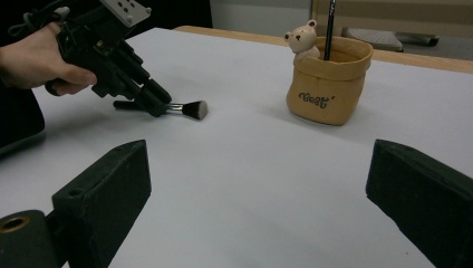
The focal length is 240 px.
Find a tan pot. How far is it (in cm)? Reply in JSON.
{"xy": [326, 89], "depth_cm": 24.9}
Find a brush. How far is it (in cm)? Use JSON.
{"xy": [194, 108], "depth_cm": 30.6}
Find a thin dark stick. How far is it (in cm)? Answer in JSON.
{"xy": [327, 47], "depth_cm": 27.2}
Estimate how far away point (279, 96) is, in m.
0.335
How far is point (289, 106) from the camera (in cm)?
29.6
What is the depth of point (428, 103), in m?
0.289
